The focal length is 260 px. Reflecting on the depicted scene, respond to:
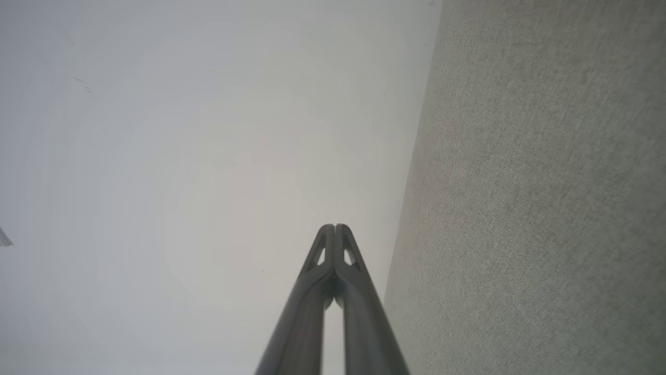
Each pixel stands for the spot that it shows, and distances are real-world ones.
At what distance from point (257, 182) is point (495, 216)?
463 millimetres

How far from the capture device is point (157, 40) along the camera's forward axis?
429mm

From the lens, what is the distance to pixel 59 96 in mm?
445

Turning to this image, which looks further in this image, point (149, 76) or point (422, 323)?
point (149, 76)

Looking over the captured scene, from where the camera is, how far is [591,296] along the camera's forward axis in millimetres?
115

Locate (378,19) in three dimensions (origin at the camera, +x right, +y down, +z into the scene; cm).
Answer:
(8.8, -31.0, 46.5)

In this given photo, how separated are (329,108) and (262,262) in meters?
0.406

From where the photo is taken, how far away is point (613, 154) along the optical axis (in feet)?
0.347

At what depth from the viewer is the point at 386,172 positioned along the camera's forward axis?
586mm

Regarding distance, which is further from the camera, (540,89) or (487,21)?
(487,21)

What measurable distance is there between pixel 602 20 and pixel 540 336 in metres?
0.167

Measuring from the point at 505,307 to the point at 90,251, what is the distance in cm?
78.9

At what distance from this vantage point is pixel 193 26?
429mm

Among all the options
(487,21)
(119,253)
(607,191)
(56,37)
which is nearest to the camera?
(607,191)

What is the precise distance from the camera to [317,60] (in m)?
0.479

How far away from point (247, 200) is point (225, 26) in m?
0.334

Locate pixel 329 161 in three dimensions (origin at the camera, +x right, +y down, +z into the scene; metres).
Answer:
(-0.003, -0.055, 0.553)

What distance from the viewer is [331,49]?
0.478 meters

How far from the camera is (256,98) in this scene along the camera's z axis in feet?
1.601

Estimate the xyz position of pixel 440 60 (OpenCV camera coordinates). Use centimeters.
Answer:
(12.3, -14.2, 28.4)

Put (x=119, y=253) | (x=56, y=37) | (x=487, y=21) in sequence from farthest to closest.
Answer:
1. (x=119, y=253)
2. (x=56, y=37)
3. (x=487, y=21)

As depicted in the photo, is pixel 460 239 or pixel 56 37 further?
pixel 56 37
